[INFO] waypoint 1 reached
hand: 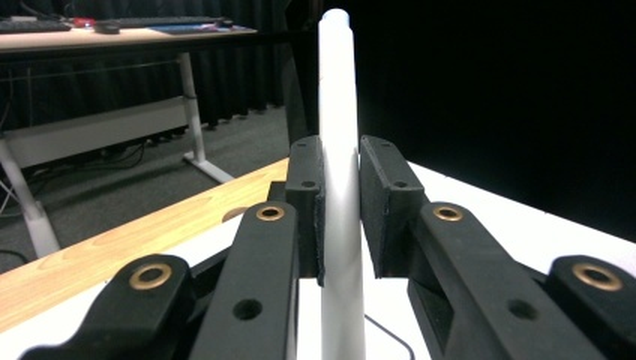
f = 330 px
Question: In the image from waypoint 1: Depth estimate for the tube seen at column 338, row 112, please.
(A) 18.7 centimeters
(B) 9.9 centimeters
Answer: B

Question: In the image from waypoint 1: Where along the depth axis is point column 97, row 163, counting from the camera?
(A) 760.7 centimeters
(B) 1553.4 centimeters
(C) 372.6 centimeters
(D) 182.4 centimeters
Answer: D

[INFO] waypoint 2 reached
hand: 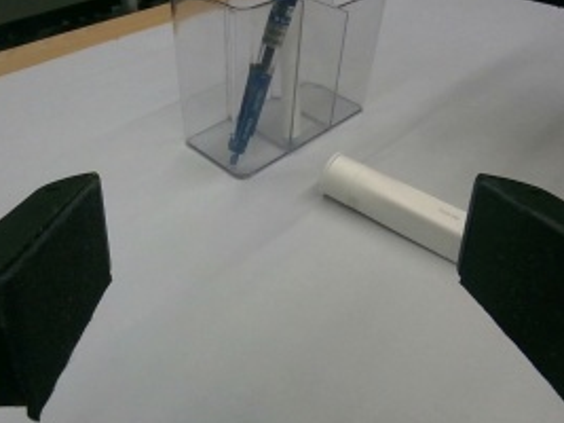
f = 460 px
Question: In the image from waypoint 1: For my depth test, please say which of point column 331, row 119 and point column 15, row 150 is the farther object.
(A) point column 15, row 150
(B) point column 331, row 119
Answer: A

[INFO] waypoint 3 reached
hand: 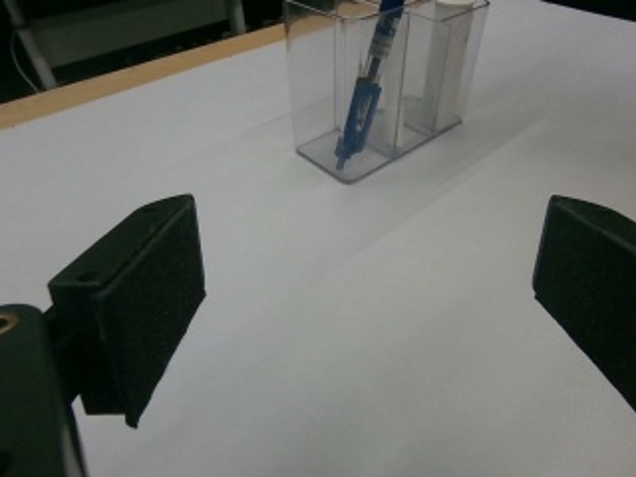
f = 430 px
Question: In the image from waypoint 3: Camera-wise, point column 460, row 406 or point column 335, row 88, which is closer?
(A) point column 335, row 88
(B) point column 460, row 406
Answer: B

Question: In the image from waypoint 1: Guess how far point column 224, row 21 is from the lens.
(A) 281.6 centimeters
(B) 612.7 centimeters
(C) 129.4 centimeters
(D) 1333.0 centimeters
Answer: C

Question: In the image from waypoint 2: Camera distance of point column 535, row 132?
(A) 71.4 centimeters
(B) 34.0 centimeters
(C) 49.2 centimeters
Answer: B

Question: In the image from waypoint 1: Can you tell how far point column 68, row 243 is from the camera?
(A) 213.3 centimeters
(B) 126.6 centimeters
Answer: B

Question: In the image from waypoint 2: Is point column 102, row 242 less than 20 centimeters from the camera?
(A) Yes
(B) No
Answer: A

